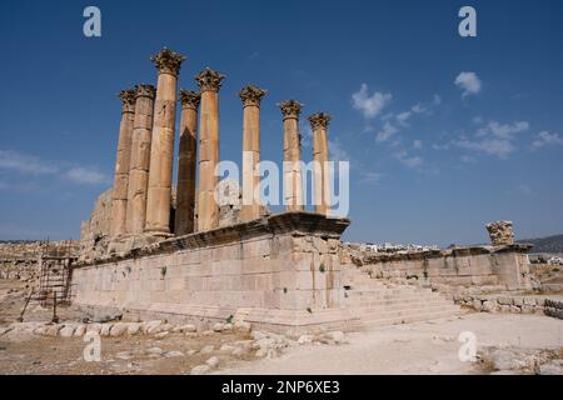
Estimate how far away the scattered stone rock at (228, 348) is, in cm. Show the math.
Endpoints: (220, 346), (237, 348)
True size ≈ 26.8 cm
Size in the image = √((237 - 220)² + (348 - 346)²) = 17 px
Focal length ≈ 400 px
Distance = focal length · true size / size in the image = 400 · 26.8 / 17 = 630.6 cm
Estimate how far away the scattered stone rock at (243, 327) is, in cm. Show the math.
Endpoints: (233, 327), (252, 327)
True size ≈ 37.2 cm
Size in the image = 252 - 233 = 19 px
Distance = focal length · true size / size in the image = 400 · 37.2 / 19 = 783.2 cm
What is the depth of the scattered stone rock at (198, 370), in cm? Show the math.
Endpoints: (190, 370), (210, 370)
True size ≈ 25.2 cm
Size in the image = 210 - 190 = 20 px
Distance = focal length · true size / size in the image = 400 · 25.2 / 20 = 504.0 cm
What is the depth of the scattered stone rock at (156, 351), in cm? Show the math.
Endpoints: (145, 351), (164, 351)
True size ≈ 31.0 cm
Size in the image = 164 - 145 = 19 px
Distance = focal length · true size / size in the image = 400 · 31.0 / 19 = 652.6 cm
